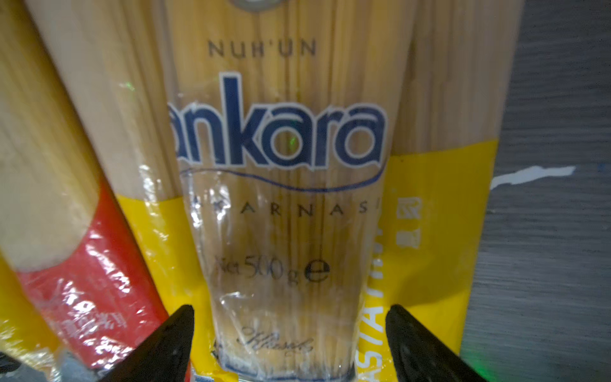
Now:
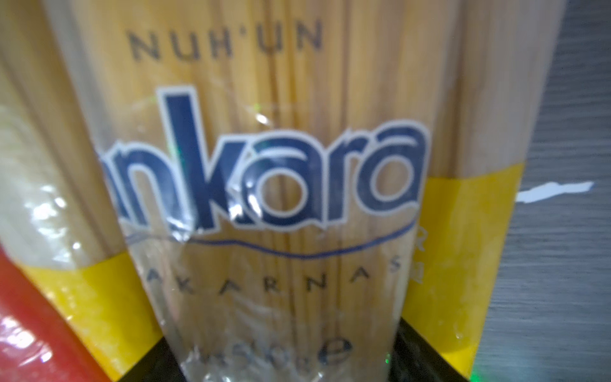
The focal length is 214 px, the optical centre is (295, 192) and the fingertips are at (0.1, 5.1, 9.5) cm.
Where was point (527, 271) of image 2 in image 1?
[518, 250]
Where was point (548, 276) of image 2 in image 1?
[539, 255]
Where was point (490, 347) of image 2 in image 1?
[486, 325]
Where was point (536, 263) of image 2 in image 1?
[526, 242]
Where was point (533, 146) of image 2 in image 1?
[515, 133]
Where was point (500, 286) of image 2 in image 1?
[492, 263]
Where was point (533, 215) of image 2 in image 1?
[520, 196]
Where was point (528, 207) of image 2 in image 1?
[515, 188]
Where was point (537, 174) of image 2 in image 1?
[522, 158]
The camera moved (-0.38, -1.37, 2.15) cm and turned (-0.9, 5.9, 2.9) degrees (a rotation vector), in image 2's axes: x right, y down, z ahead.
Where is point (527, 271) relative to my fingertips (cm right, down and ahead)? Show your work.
In image 1: (518, 250)
Lens distortion: small
Corrected for the turn = (518, 250) rotated by (0.9, -5.9, -2.9) degrees = (478, 231)
Disparity in x = 478 - 527 = -49 px
Pixels from centre = 478 - 295 = 183 px
Depth = (focal length * move right - pixels from centre * move ahead) / disparity = (214 * (-0.38) - 183 * 2.15) / (-49) = (-81.32 - 393.45) / (-49) = -474.77 / (-49) = 9.7 cm
Right of the camera: about 10.5 cm
Down from the camera: about 3.3 cm
From the fingertips = (right, down, depth) - fingertips = (10.5, 3.3, 9.7) - (0.1, 5.1, 9.5) = (10.4, -1.8, 0.2) cm
Is that point where the fingertips would close? no
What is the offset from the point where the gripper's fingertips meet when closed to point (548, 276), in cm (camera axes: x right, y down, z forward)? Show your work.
In image 1: (539, 255)
Lens distortion: small
Corrected for the turn = (539, 255) rotated by (0.9, -5.9, -2.9) degrees = (495, 235)
Disparity in x = 495 - 548 = -53 px
Pixels from centre = 495 - 295 = 200 px
Depth = (focal length * move right - pixels from centre * move ahead) / disparity = (214 * (-0.38) - 200 * 2.15) / (-53) = (-81.32 - 430) / (-53) = -511.32 / (-53) = 9.6 cm
Right of the camera: about 11.5 cm
Down from the camera: about 3.5 cm
From the fingertips = (right, down, depth) - fingertips = (11.5, 3.5, 9.6) - (0.1, 5.1, 9.5) = (11.4, -1.6, 0.1) cm
Is that point where the fingertips would close? no
